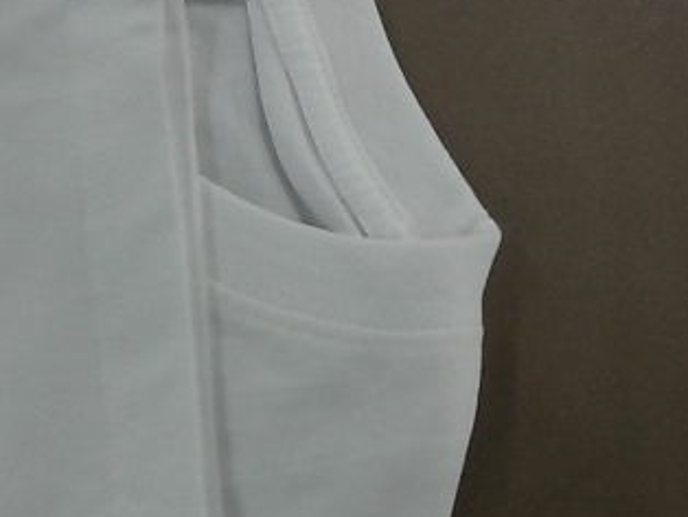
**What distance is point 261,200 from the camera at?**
Looking through the camera, point 261,200 is about 9.4in away.

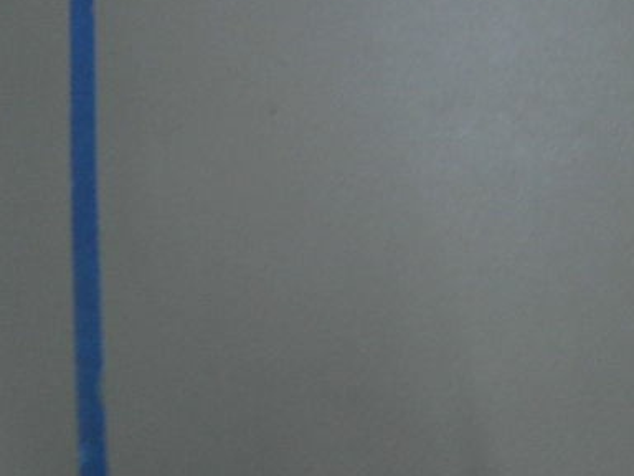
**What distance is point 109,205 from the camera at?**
Looking through the camera, point 109,205 is about 11.3in away.

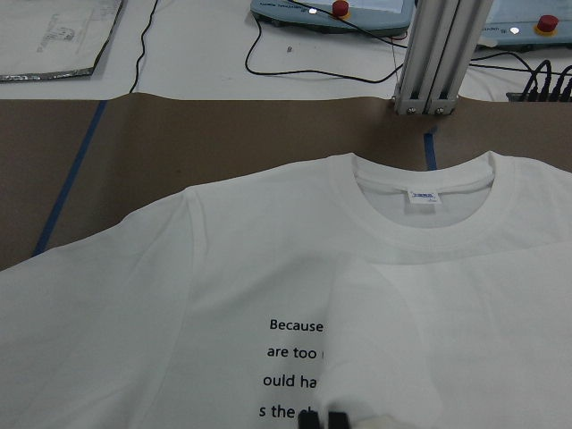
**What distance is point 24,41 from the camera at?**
Looking through the camera, point 24,41 is about 30.9in away.

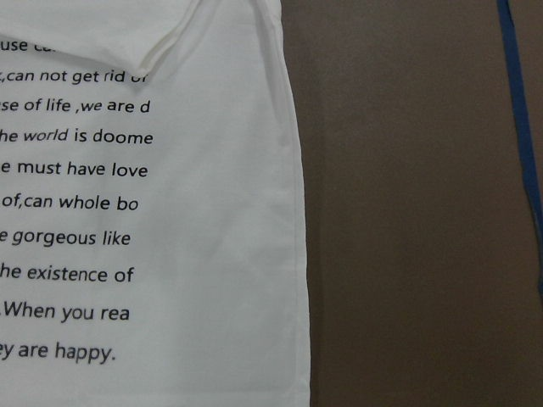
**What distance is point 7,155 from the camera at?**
Looking through the camera, point 7,155 is about 10.1in away.

